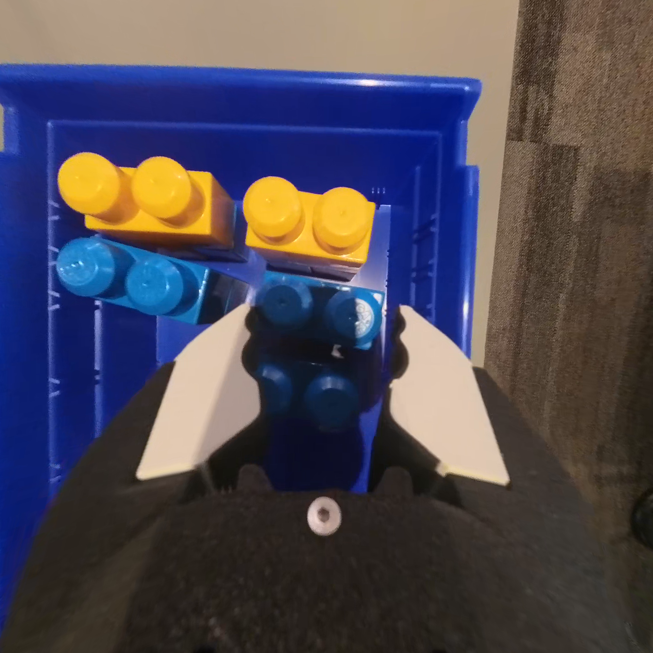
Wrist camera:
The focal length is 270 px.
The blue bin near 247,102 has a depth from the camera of 0.124 m.
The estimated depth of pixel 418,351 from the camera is 0.096 m.
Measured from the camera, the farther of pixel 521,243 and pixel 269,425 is pixel 521,243.
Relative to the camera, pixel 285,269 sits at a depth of 0.196 m.
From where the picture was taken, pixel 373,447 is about 0.221 m away.
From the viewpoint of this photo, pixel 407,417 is 0.072 m away.
